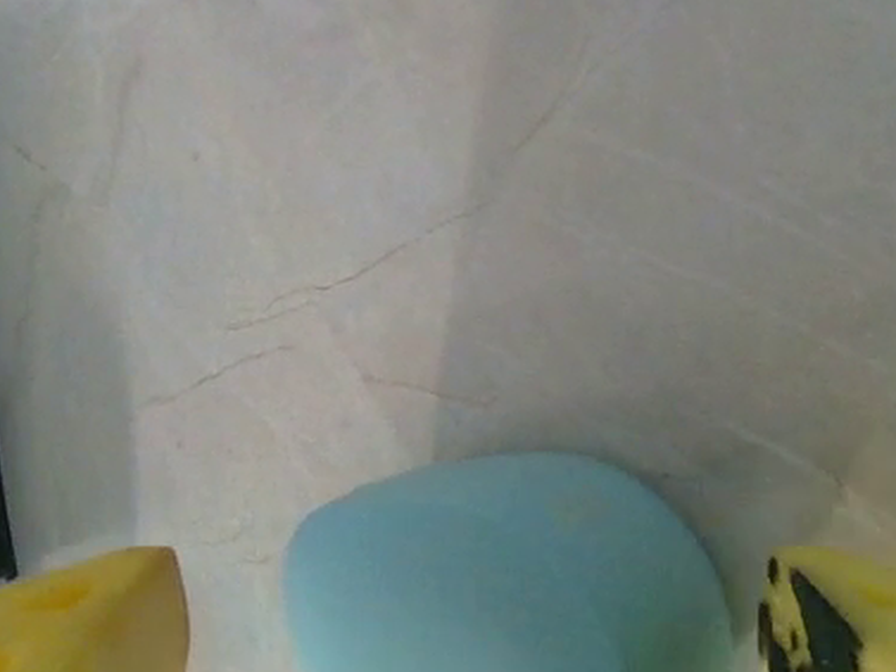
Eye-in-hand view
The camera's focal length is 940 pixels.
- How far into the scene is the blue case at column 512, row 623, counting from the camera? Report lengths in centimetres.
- 10 centimetres
